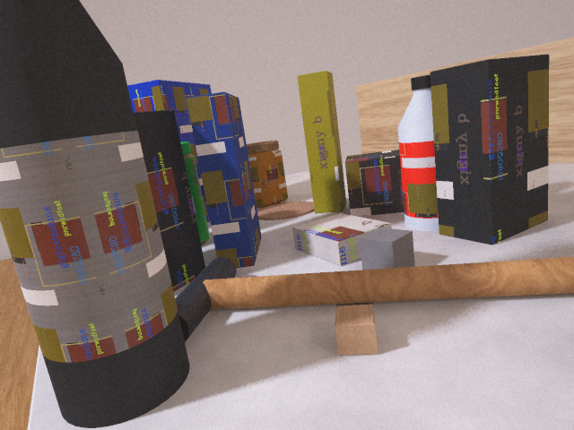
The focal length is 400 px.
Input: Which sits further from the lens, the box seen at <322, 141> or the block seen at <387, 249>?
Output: The box
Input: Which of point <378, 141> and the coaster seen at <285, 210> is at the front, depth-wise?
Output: The coaster seen at <285, 210>
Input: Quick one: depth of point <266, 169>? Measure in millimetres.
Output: 690 mm
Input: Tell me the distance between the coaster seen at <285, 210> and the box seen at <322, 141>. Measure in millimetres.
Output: 128 mm
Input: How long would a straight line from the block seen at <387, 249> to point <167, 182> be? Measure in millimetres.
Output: 209 mm
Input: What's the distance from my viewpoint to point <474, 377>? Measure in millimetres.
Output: 212 mm
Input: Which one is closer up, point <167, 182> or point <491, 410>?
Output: Point <491, 410>
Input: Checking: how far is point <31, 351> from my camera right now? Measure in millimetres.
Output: 2118 mm
